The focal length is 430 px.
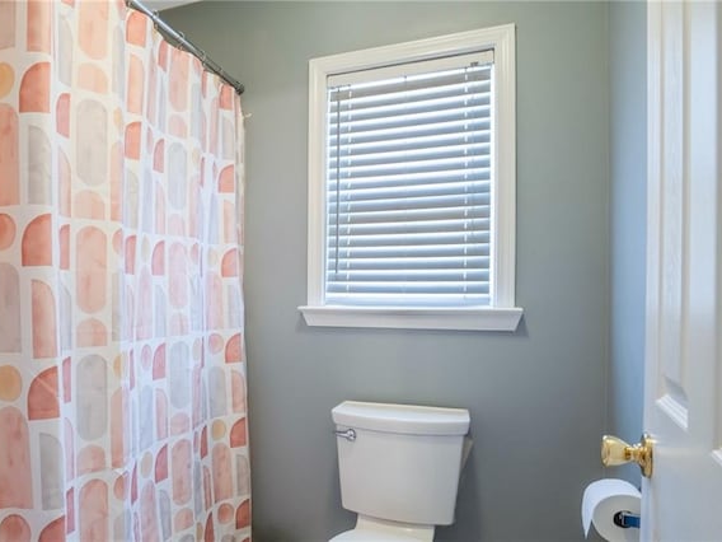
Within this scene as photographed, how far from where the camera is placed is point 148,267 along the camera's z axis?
50.7 inches

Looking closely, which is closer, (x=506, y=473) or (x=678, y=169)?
(x=678, y=169)

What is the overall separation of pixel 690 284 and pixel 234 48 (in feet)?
6.16

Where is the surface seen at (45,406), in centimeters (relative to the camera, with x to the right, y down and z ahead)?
(-69, 30, 92)

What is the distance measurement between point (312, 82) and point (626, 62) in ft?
3.56

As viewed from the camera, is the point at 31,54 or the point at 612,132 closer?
the point at 31,54

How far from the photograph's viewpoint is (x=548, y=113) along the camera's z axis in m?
1.45

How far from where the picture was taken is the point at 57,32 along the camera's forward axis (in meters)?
1.00

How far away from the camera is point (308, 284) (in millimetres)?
1702

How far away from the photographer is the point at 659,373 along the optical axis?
2.25 ft

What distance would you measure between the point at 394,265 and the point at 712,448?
1.21m

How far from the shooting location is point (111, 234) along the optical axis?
3.59 ft

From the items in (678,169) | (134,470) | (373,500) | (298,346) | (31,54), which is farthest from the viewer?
(298,346)

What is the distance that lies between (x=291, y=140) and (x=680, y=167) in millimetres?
1421

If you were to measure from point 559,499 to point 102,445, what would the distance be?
4.56 ft

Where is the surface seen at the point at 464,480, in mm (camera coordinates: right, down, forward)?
(364, 736, 1501)

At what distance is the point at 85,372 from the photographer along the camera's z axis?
1.05 meters

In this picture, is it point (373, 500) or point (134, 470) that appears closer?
point (134, 470)

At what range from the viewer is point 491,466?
4.85 feet

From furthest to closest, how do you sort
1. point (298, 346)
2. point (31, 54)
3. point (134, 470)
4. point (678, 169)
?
point (298, 346) > point (134, 470) > point (31, 54) > point (678, 169)

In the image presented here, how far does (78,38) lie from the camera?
41.5 inches

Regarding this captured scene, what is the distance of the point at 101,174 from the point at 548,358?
4.75 feet

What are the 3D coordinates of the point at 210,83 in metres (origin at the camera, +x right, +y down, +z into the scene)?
(-0.57, -0.71, 1.59)
